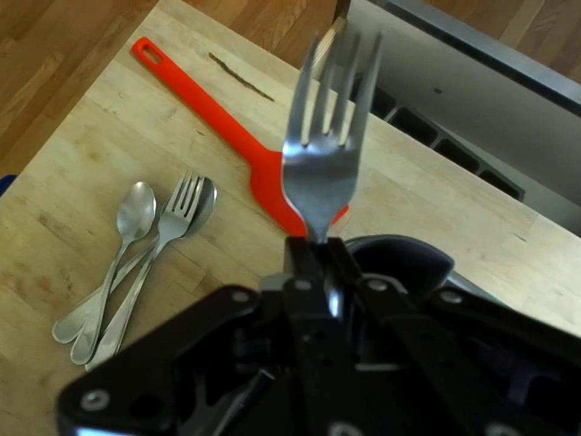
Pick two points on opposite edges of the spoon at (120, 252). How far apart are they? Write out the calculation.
Actual span ~ 16.7 cm
Opposite edges: (78, 364), (147, 184)
Span in the image = sqrt((147 - 78)**2 + (364 - 184)**2) = 193 px
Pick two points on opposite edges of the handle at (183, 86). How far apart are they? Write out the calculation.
Actual span ~ 17.2 cm
Opposite edges: (135, 42), (261, 158)
Span in the image = sqrt((261 - 135)**2 + (158 - 42)**2) = 171 px
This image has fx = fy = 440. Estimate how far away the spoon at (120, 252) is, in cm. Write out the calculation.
Depth = focal length * actual span / span in the image = 440 * 16.7 / 193 = 38.1 cm
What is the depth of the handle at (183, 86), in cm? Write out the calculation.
Depth = focal length * actual span / span in the image = 440 * 17.2 / 171 = 44.3 cm
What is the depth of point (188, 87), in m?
0.426
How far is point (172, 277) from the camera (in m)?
0.397
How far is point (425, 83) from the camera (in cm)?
54.8
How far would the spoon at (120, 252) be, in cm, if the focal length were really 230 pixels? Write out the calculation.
Depth = focal length * actual span / span in the image = 230 * 16.7 / 193 = 19.9 cm
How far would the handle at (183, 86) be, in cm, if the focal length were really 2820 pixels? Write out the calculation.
Depth = focal length * actual span / span in the image = 2820 * 17.2 / 171 = 283.6 cm
